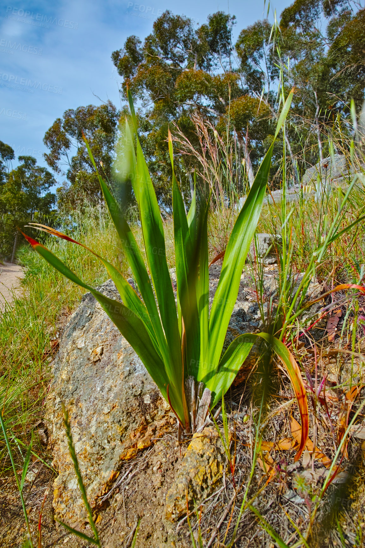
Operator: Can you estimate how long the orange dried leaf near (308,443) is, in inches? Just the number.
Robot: 4.3
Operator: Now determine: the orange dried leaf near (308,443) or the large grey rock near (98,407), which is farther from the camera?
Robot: large grey rock
